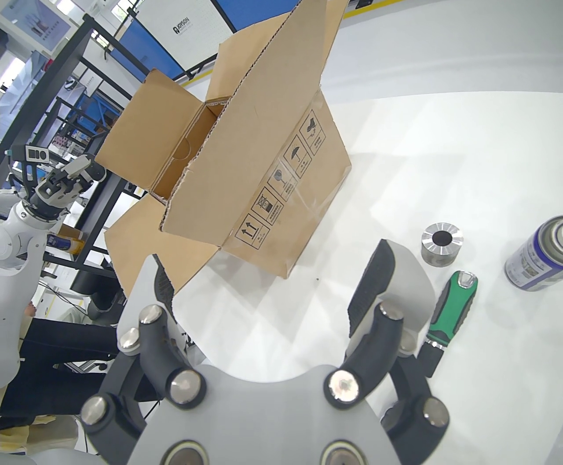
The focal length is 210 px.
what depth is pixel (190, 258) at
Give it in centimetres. 26.1 cm
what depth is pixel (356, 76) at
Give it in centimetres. 144.3 cm
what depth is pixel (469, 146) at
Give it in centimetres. 28.0 cm
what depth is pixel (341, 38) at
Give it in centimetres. 172.1 cm
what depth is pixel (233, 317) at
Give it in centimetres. 40.6 cm
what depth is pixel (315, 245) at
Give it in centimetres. 36.6 cm
